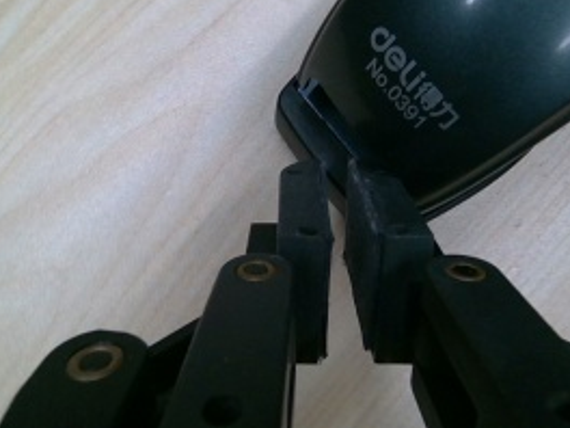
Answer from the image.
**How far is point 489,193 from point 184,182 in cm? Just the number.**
8.2

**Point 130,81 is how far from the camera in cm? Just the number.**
13.2

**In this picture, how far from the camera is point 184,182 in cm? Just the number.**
12.8

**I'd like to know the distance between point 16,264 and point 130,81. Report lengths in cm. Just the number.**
5.9

